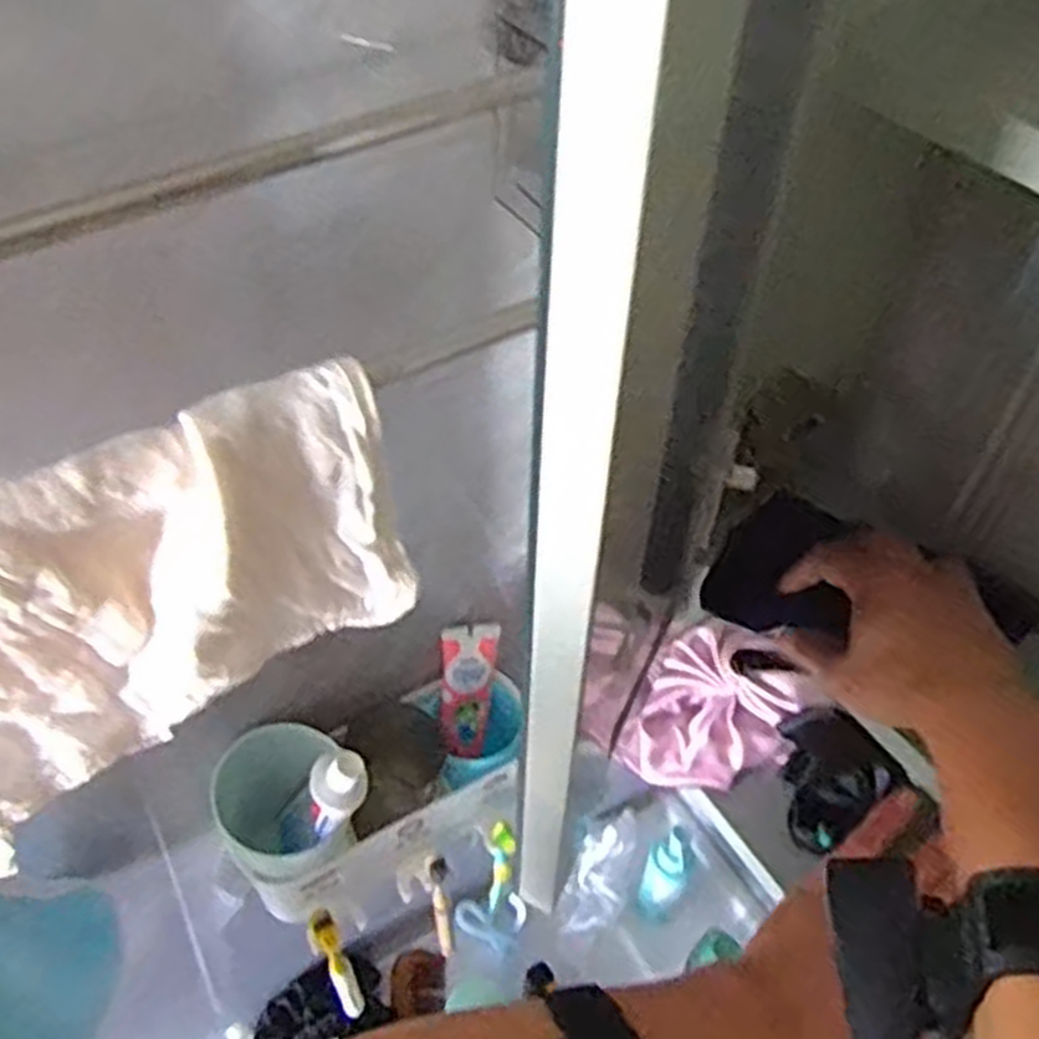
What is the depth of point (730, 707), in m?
0.613
